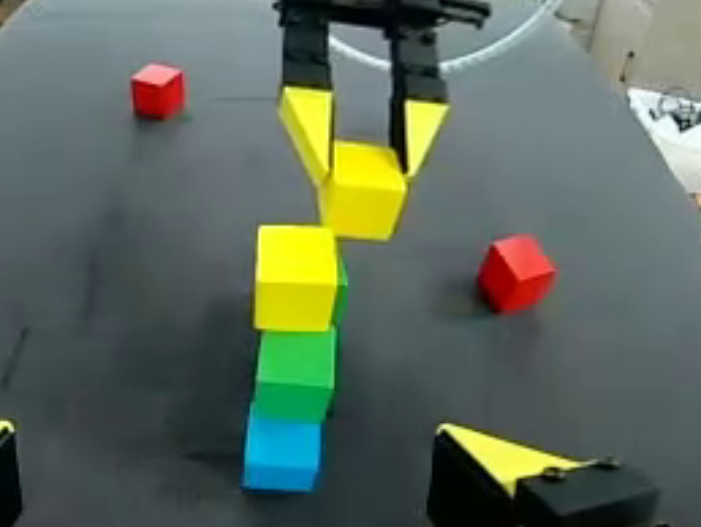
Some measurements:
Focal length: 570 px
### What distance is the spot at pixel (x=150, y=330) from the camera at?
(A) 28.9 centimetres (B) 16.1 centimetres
A

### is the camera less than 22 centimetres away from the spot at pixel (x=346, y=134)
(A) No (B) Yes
A

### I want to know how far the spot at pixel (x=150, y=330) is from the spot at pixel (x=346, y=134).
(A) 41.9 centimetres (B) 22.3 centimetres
B

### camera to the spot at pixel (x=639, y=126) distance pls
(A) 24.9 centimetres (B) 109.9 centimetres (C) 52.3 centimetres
C

